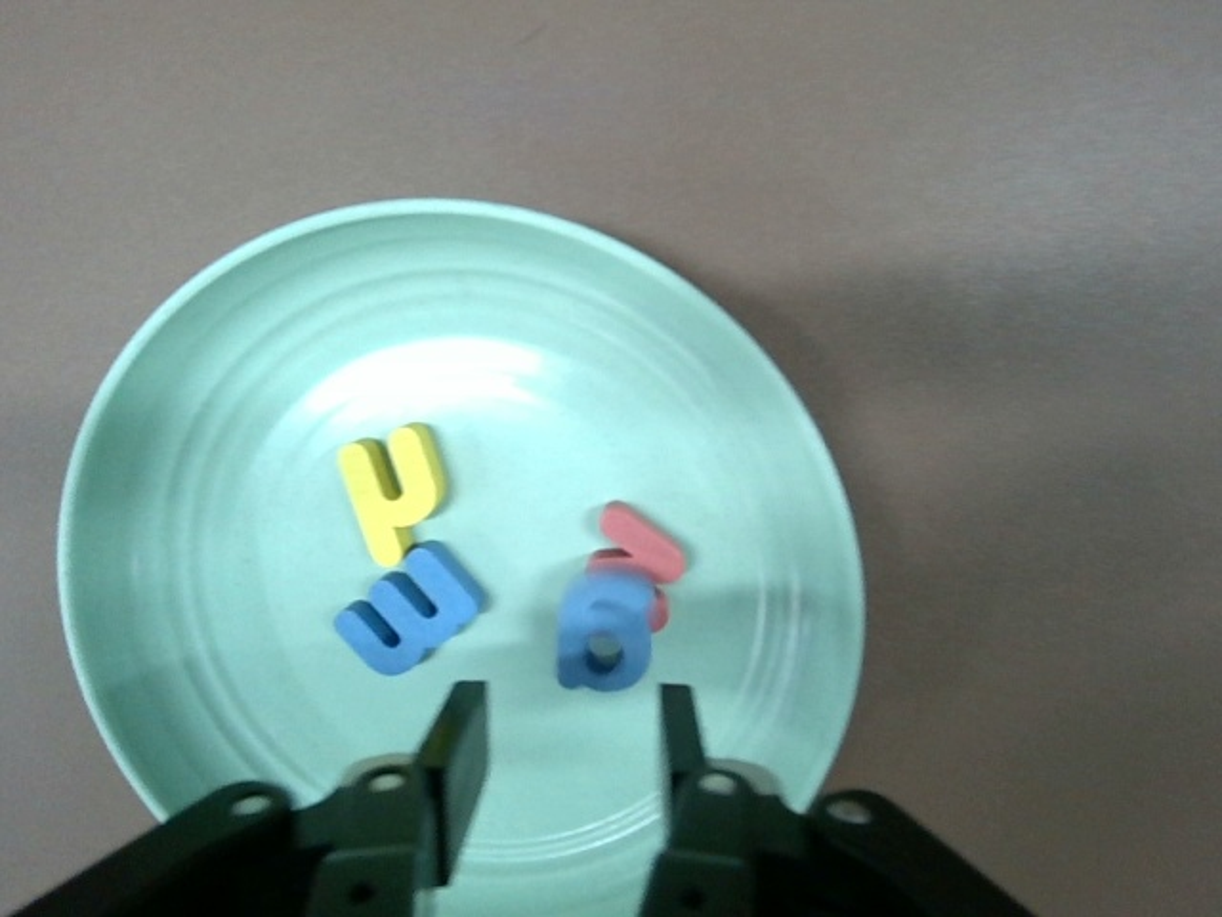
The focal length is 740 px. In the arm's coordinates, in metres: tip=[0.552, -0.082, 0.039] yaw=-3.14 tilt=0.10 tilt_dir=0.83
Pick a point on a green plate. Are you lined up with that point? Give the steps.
Green plate: pixel (212, 383)
Going straight down, the gripper lands at: (591, 661)
Gap right in the picture ≈ -0.093 m
Gap up in the picture ≈ 0.080 m
Picture right, in the arm's axes = (cos(yaw), sin(yaw)) = (cos(-3.14), sin(-3.14)) = (-1.000, -0.002)
Picture up, in the arm's axes = (-sin(yaw), cos(yaw)) = (0.002, -1.000)
Move = gap right × picture right + gap up × picture up = -0.093 × (-1.000, -0.002) + 0.080 × (0.002, -1.000) = (0.093, -0.080) m
New position = tip + move = (0.552, -0.082) + (0.093, -0.080) = (0.645, -0.162) m
Distance to move = √(0.093² + (-0.080)²) = 0.123 m
Lined up (within 0.02 m)? 0.123 ≥ 0.02, so no
